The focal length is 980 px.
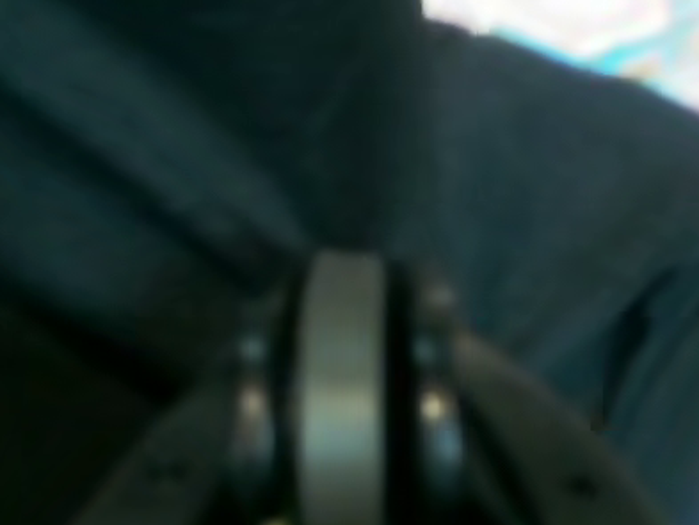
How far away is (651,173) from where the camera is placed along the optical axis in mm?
170

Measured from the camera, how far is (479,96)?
0.176m

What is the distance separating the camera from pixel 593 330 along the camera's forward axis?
0.163 metres

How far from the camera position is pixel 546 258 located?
165 millimetres

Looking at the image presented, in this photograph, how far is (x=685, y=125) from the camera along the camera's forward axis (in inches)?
6.99

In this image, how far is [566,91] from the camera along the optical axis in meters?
0.176

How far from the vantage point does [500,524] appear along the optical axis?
3.22 inches
